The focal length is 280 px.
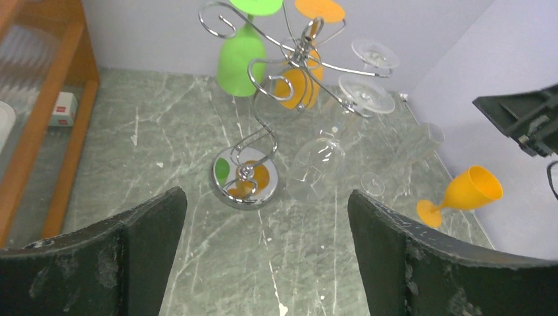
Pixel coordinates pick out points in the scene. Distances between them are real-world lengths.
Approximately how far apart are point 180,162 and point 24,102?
0.848 ft

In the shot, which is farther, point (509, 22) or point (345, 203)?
point (509, 22)

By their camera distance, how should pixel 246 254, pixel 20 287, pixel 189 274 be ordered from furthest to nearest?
pixel 246 254, pixel 189 274, pixel 20 287

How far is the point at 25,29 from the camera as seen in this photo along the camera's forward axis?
1.456 feet

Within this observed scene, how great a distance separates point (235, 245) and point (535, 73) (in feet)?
2.617

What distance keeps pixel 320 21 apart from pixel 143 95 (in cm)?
46.9

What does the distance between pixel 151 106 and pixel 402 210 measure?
2.091 ft

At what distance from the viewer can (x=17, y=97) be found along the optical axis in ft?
1.233

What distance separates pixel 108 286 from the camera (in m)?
0.081

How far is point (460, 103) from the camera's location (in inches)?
33.19

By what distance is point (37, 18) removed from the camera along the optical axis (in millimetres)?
459

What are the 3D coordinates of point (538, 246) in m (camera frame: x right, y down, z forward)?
(0.627, 0.209, 0.676)

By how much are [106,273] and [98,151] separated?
54.0 centimetres

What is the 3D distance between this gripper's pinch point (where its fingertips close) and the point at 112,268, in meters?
0.080

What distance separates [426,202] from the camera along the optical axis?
73.2cm

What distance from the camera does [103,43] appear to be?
0.609 meters

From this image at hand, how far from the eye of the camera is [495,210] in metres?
0.759

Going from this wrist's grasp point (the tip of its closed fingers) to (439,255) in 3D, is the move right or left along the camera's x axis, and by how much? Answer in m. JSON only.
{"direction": "right", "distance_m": 0.044}

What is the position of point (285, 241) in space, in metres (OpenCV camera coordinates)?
(0.014, 0.158, 0.552)

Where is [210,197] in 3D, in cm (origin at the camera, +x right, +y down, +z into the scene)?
(-13.2, 7.4, 55.3)

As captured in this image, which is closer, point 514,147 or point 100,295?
point 100,295

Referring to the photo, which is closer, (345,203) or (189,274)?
(189,274)

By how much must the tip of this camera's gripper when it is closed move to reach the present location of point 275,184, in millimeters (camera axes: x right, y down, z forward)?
(0, 34, 455)

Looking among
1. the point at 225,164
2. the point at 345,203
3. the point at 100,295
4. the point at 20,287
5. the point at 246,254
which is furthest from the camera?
the point at 345,203

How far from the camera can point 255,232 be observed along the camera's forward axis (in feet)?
1.785

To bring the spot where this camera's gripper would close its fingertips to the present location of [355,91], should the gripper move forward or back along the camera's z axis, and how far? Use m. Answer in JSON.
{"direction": "forward", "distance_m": 0.157}

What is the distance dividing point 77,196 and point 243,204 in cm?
28.5
